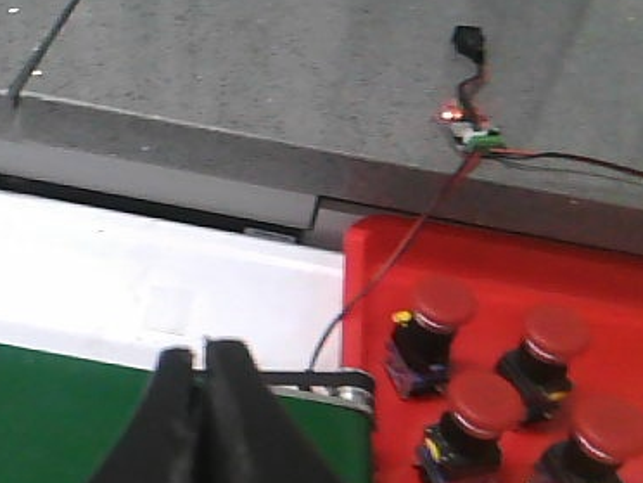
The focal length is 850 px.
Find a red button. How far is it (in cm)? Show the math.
Pixel: (484, 400)
Endpoints: (464, 372), (504, 430)
Span in pixels = √((504 - 464)² + (430 - 372)²) = 70 px
Actual span ≈ 3.4 cm
Depth = focal length · actual span / span in pixels = 850 · 3.4 / 70 = 41.3 cm
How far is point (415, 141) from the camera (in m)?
0.587
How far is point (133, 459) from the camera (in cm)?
8.3
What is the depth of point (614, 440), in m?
0.425
